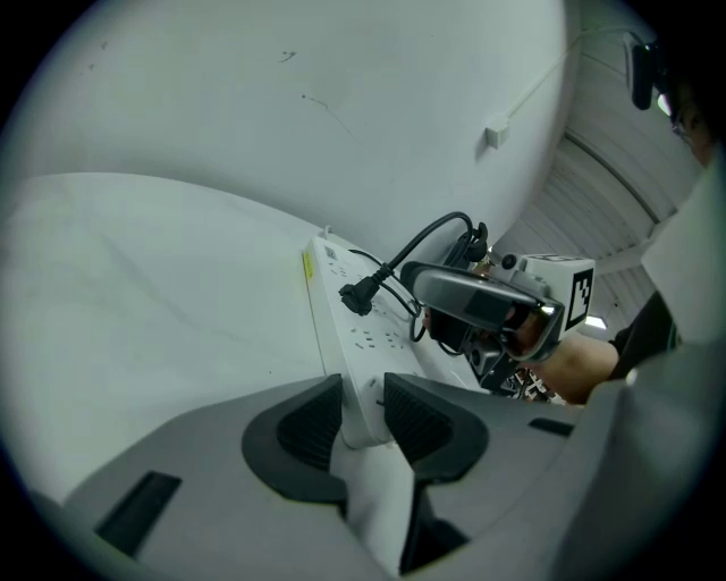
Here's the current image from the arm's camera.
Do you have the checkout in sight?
no
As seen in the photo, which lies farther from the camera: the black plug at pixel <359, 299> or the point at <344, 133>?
the point at <344, 133>
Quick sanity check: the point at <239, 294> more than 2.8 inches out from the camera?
yes
